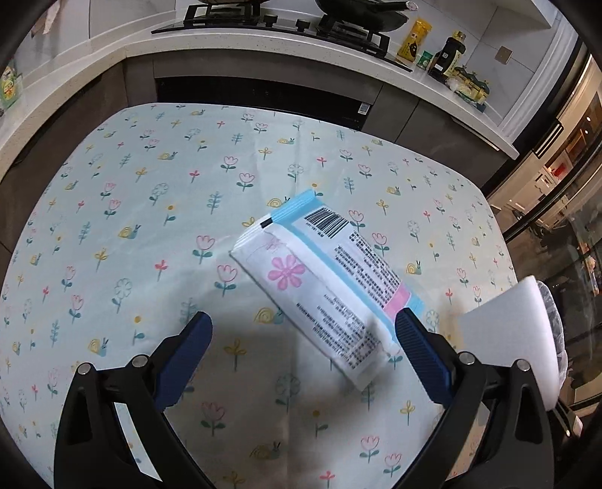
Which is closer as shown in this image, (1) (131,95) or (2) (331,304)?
(2) (331,304)

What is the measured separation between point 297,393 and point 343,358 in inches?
1.49

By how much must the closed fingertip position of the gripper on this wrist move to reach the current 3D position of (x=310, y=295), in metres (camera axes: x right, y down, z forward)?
(0.006, -0.003, 0.013)

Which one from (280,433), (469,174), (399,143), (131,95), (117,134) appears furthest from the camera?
(469,174)

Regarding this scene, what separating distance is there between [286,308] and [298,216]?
6.8 centimetres

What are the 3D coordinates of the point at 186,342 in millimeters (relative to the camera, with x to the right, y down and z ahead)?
(-47, 41, 81)

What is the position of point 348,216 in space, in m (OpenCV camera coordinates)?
(0.044, -0.026, 0.210)

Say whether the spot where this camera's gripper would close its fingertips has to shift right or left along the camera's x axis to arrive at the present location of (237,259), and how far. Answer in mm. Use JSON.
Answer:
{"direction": "left", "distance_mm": 47}

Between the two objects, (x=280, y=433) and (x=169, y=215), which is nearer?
(x=280, y=433)

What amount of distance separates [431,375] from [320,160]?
0.743ft

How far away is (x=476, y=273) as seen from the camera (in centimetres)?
21.6

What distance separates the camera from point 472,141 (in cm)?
55.9

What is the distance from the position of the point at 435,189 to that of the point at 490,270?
135mm

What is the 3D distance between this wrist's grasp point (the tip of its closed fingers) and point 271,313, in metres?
0.031

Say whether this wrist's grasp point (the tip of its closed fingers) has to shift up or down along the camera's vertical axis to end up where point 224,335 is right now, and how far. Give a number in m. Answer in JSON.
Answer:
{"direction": "down", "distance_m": 0.024}

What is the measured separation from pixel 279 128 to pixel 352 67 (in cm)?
33.5

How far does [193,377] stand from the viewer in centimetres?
11.7

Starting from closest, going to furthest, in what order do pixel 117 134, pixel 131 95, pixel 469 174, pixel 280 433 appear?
pixel 280 433, pixel 117 134, pixel 131 95, pixel 469 174

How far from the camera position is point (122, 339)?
115 millimetres

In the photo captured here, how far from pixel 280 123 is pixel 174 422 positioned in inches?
12.71

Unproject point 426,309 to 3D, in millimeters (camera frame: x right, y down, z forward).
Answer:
(111, 57, 178)

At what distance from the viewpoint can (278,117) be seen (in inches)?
10.81

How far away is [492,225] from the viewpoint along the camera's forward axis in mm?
281

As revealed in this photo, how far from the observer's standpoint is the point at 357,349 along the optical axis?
133mm

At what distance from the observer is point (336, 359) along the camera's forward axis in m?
0.134

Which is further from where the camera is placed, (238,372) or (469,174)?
(469,174)

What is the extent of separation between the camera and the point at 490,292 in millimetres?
208
